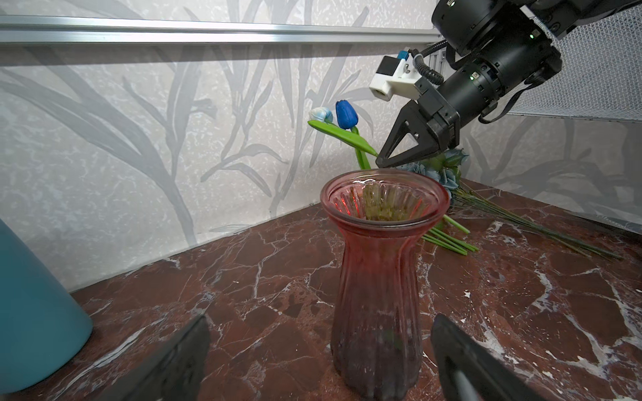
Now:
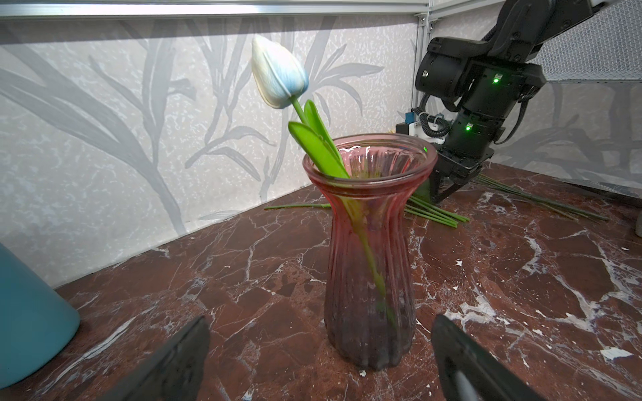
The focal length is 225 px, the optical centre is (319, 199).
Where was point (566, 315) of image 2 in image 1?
[577, 358]
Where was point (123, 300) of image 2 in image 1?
[133, 309]
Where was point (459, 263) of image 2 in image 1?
[468, 294]
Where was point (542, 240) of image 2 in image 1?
[553, 276]
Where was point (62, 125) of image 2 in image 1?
[92, 138]
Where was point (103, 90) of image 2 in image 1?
[132, 107]
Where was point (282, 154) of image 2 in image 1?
[293, 172]
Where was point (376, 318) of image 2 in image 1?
[383, 351]
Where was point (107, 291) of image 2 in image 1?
[119, 299]
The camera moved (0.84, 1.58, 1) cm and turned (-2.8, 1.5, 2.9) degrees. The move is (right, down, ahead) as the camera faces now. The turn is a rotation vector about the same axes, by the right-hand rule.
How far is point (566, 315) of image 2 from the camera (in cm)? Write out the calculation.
In image 1: (577, 358)
Lens distortion: small, but non-square pixels can throw off triangulation
Depth by eye ≈ 27.0 cm
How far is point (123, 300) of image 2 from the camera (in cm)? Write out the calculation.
In image 1: (133, 309)
Lens distortion: small, but non-square pixels can throw off triangulation
Depth by eye ≈ 36.4 cm
